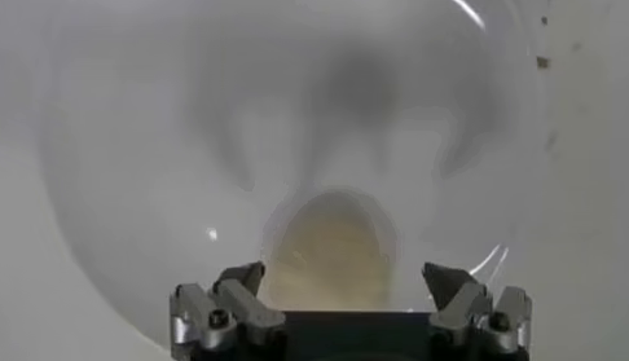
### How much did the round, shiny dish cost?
The photo can't tell us that.

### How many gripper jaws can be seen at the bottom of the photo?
Two.

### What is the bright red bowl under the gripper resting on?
The bowl isn't red; it's white or pale grey.

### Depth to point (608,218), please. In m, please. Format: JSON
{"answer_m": 0.307}

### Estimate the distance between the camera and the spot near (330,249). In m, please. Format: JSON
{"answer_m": 0.287}

